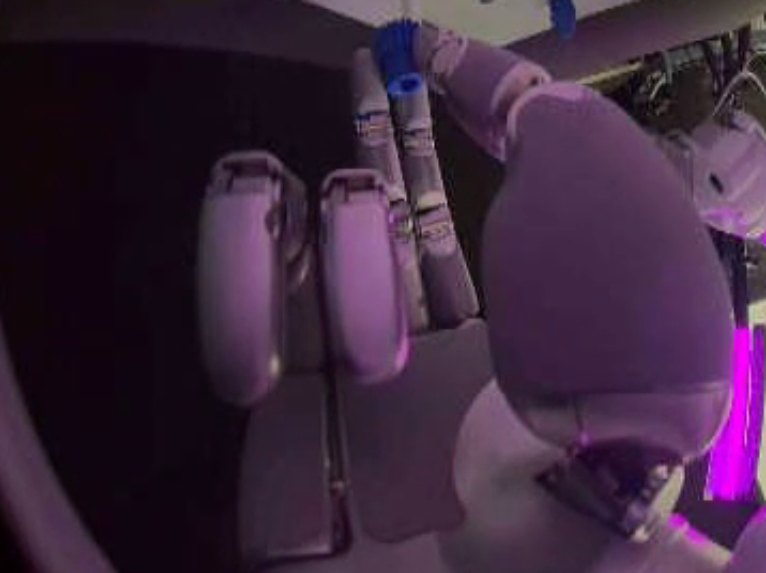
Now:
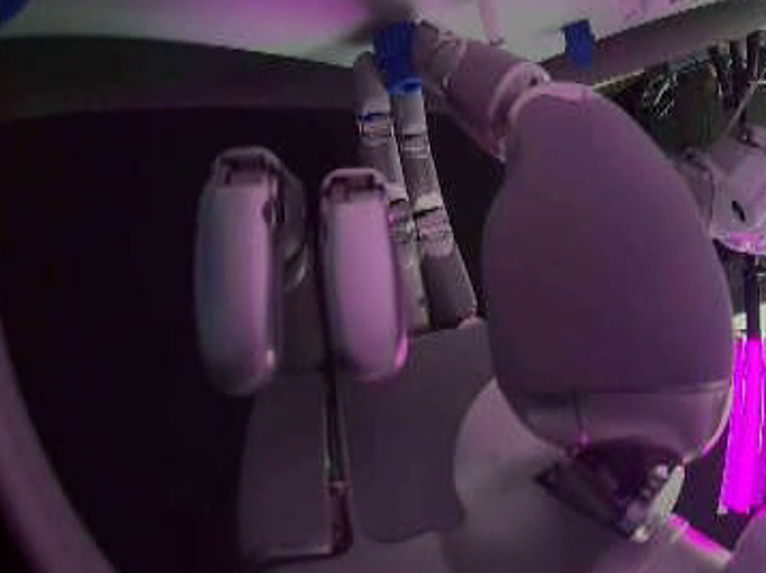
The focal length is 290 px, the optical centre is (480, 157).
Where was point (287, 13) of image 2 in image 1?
out of view
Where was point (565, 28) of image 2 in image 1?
[550, 2]
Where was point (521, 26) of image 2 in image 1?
out of view
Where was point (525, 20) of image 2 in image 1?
out of view
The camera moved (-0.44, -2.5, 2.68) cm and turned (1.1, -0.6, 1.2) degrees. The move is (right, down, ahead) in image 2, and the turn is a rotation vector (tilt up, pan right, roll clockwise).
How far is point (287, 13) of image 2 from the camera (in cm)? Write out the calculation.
In image 1: out of view, so can't triangulate
Estimated depth ≈ 8.1 cm
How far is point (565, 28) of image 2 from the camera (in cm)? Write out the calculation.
In image 1: (550, 2)
Lens distortion: too large to triangulate
Estimated depth ≈ 18.9 cm
